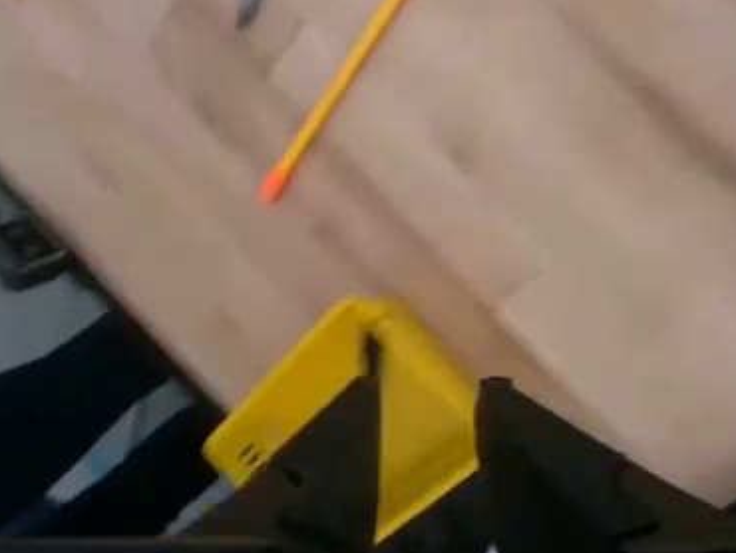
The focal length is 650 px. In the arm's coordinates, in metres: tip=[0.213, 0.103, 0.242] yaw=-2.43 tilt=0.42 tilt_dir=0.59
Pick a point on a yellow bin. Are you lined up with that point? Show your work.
Yellow bin: at (428, 394)
Where the gripper would land: (594, 194)
Error right in the image ≈ -0.082 m
Error up in the image ≈ -0.125 m
Image right, in the arm's axes = (cos(yaw), sin(yaw)) = (cos(-2.43), sin(-2.43)) = (-0.757, -0.653)
Image up, in the arm's axes = (-sin(yaw), cos(yaw)) = (0.653, -0.757)
Move = error right * image right + error up * image up = -0.082 * (-0.757, -0.653) + (-0.125) * (0.653, -0.757) = (-0.020, 0.148) m
New position = tip + move = (0.213, 0.103) + (-0.020, 0.148) = (0.193, 0.251) m
Length of the move = sqrt((-0.020)^2 + 0.148^2) = 0.149 m
Lined up (within 0.02 m)? 0.149 >= 0.02, so no
